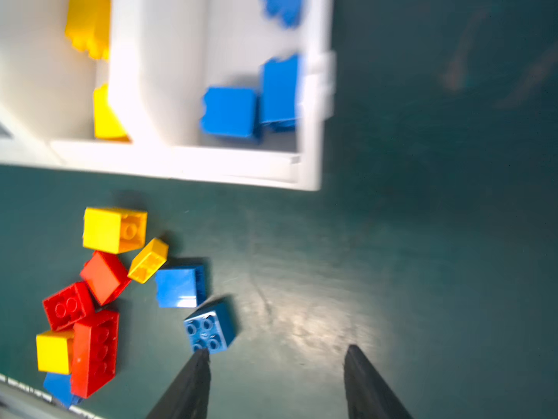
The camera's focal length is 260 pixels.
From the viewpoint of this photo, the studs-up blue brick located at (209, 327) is 216 millimeters away.
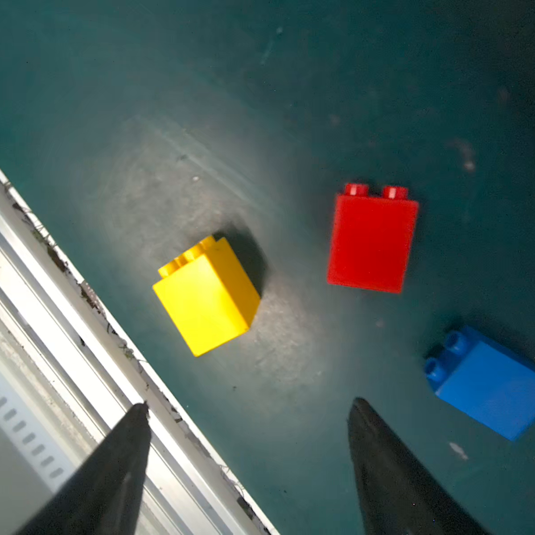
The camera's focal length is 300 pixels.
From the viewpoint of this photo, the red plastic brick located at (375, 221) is 129 millimeters away.
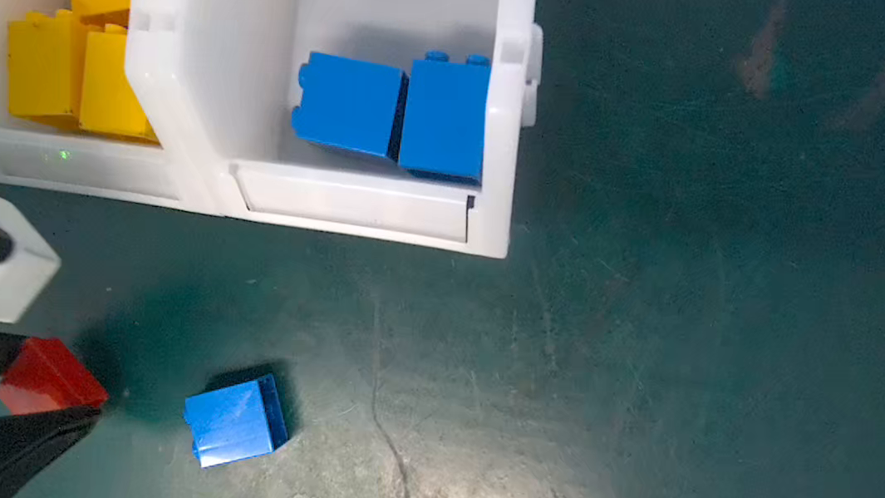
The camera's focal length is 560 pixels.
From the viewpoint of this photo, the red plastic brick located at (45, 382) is 257 millimeters away.
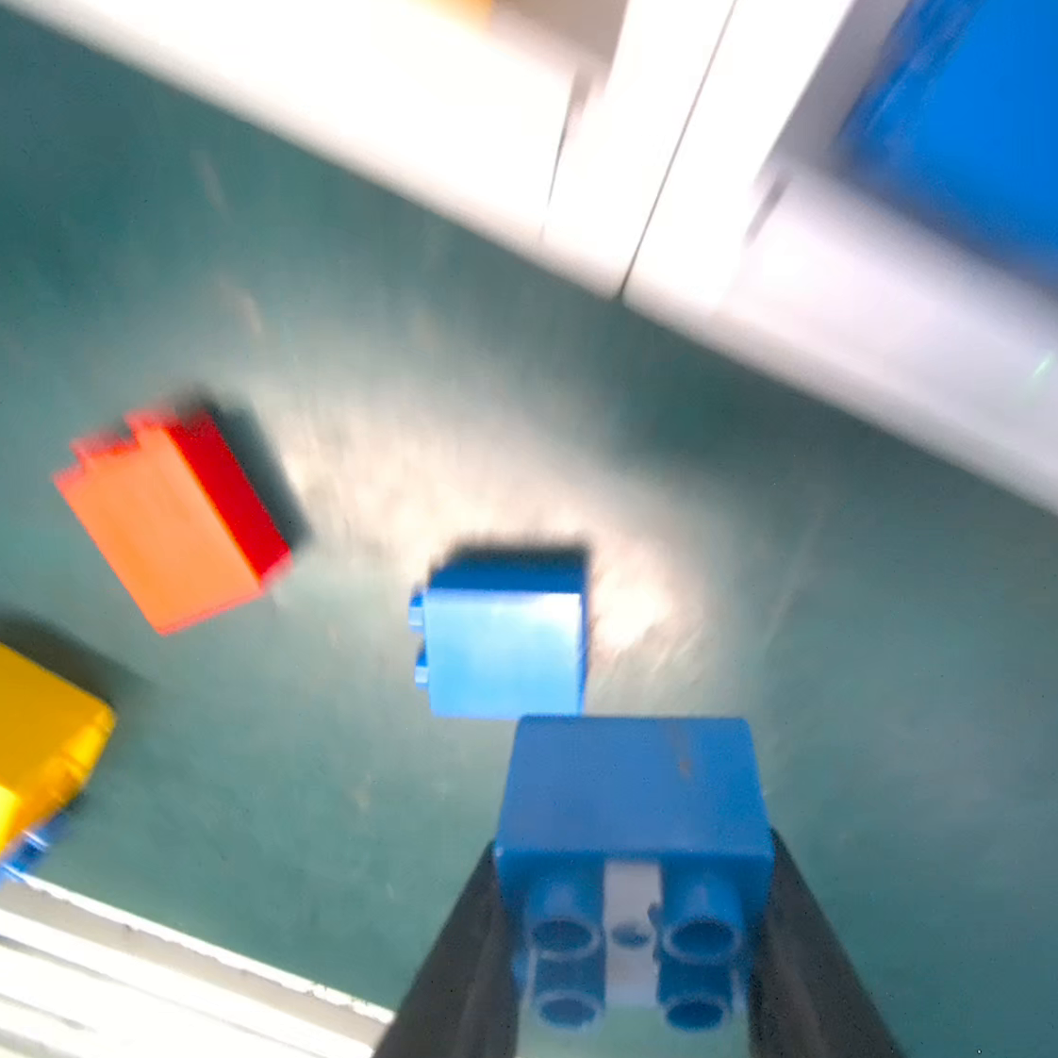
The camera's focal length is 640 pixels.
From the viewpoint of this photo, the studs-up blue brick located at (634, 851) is 74 millimeters away.
